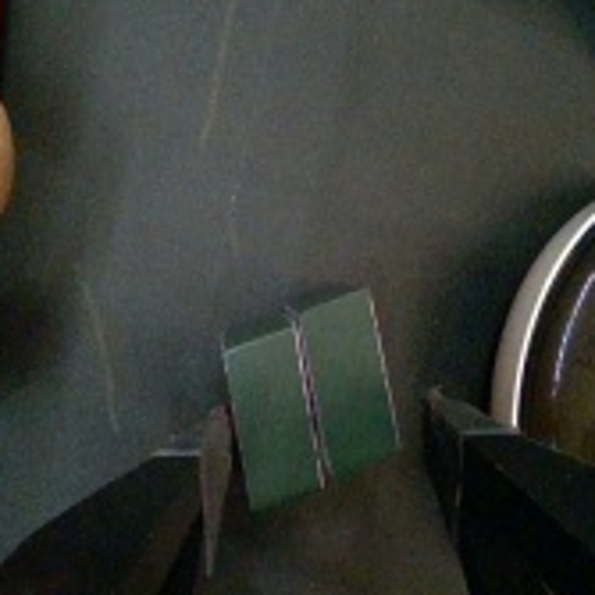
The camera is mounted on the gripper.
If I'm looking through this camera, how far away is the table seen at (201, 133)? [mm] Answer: roughly 165 millimeters
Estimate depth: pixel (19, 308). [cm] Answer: roughly 15.9 centimeters
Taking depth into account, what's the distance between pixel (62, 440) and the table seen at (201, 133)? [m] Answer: roughly 0.079 meters
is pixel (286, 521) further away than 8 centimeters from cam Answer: yes
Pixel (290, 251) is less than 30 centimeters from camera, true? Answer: yes
